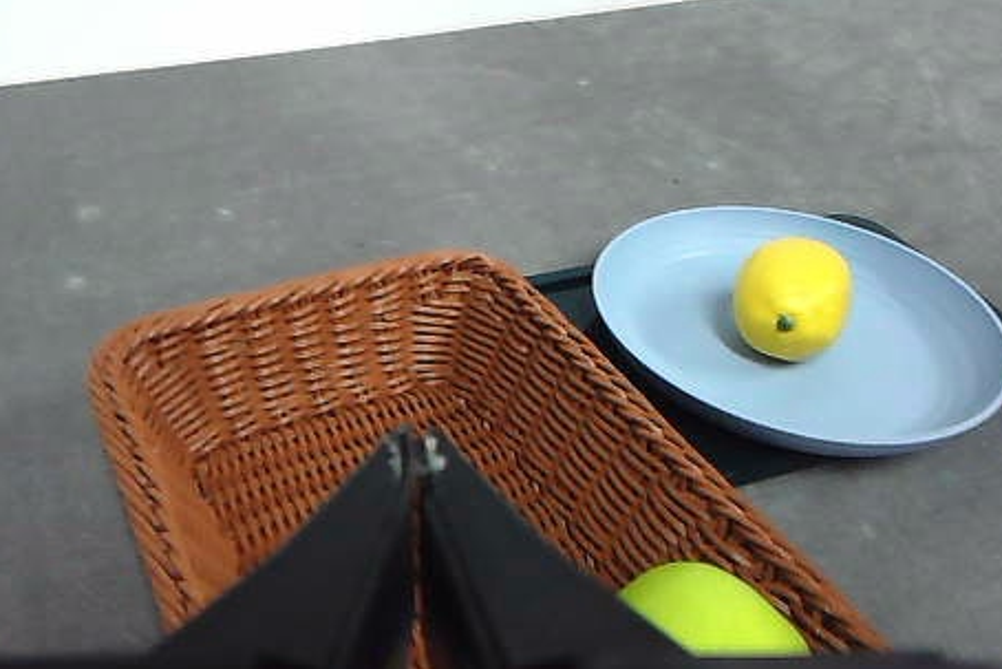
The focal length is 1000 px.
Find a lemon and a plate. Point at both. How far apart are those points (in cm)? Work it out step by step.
Lemon: at (791, 296), depth ≈ 48.2 cm
Plate: at (899, 372), depth ≈ 50.8 cm
Difference in the image plane ≈ 7.5 cm
Depth difference = 50.8 − 48.2 = 2.6 cm
Total distance = √(difference in the image plane² + depth difference²) = √(7.5² + 2.6²) = 7.9 cm
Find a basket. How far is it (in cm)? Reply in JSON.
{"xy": [288, 389], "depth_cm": 44.9}
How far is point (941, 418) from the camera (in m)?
0.468
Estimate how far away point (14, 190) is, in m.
0.618
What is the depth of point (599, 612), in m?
0.084
